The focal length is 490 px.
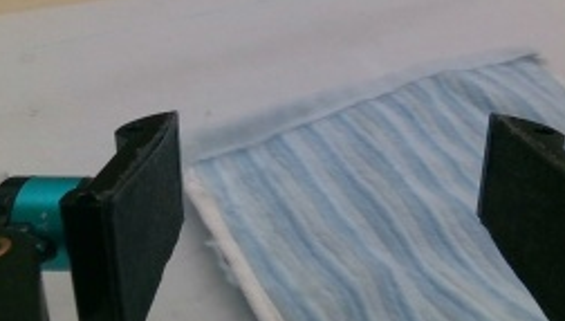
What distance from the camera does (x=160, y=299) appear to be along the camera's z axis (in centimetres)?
16.0

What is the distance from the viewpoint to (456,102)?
0.271 m

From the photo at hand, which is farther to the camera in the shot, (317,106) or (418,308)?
(317,106)

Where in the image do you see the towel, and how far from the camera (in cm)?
(413, 200), 21.5 cm

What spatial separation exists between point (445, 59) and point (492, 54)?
0.045m

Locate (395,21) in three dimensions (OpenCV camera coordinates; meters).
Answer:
(0.074, -0.091, 0.309)

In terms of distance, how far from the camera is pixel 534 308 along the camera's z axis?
0.196 meters

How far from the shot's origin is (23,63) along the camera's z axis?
8.10 inches

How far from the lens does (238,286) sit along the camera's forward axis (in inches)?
6.71

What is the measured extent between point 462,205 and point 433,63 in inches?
4.10

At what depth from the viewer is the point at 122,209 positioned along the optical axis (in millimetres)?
70

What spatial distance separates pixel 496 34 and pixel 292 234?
24.0cm

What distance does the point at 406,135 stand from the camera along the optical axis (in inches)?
9.48

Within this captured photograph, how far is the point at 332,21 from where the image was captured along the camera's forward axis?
290 mm

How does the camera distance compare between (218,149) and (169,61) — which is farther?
(169,61)

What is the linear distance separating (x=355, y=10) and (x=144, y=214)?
0.260m

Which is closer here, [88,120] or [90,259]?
[90,259]

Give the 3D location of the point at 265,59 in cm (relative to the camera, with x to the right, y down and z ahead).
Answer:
(-0.9, -5.3, 25.0)
